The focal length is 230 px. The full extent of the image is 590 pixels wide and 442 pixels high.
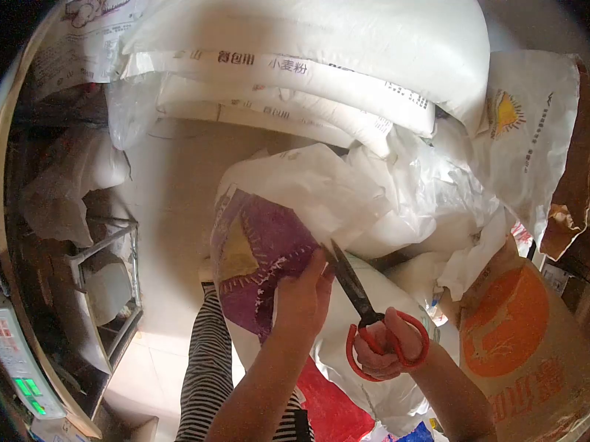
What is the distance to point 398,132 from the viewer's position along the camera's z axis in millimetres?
513

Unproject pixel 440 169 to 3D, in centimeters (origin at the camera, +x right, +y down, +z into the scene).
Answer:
(38.6, -14.7, 50.9)

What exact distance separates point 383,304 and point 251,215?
33.0 centimetres

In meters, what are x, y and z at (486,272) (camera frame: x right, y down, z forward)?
(0.507, 0.125, 0.433)

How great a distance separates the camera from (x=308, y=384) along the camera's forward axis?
64.1cm

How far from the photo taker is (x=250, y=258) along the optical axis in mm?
375

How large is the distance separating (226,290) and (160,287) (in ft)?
2.468

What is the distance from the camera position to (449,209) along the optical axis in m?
0.532

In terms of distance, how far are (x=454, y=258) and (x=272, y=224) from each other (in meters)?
0.514

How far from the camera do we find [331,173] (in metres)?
0.315

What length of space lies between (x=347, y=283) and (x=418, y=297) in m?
0.552

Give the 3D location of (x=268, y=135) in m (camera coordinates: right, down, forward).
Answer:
(-0.096, -0.310, 0.774)

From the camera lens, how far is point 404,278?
28.71 inches

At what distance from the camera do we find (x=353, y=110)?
1.644ft

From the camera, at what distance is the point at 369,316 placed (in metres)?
0.244

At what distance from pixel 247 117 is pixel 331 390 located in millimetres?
859

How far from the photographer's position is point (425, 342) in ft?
0.723
